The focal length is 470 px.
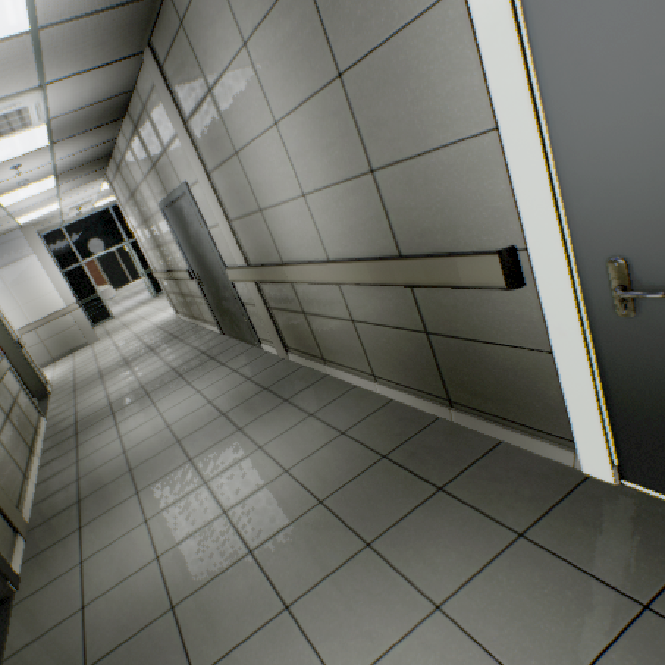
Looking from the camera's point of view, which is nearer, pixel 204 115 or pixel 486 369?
pixel 486 369

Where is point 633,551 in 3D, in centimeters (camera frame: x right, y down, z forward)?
(115, 85, 192)

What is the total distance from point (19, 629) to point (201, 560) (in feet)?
4.11

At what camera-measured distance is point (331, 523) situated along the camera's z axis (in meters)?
2.60

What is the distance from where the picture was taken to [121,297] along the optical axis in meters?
21.3

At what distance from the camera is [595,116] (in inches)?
62.8

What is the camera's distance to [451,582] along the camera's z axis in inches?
80.0

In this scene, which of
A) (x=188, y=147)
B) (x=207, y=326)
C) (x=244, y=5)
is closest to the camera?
(x=244, y=5)

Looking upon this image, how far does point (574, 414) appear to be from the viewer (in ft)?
7.33

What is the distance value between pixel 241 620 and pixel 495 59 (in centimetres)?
258

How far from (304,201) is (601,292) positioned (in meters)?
2.03

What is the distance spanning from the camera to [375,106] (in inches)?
92.3

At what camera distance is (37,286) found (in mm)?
11135

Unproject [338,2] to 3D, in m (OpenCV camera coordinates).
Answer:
(0.01, -1.49, 2.21)

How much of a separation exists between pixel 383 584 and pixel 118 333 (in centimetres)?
1122

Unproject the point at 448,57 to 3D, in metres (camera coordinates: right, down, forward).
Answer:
(0.43, -1.04, 1.91)

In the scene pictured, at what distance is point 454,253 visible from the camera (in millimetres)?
2338

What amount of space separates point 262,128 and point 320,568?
2824 millimetres

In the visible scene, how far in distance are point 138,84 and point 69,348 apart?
8805 millimetres

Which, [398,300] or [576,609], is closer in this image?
[576,609]

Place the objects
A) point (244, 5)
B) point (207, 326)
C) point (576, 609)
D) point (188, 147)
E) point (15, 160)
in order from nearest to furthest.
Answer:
point (576, 609)
point (244, 5)
point (188, 147)
point (15, 160)
point (207, 326)

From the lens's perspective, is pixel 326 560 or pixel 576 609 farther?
pixel 326 560

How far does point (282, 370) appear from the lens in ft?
16.4
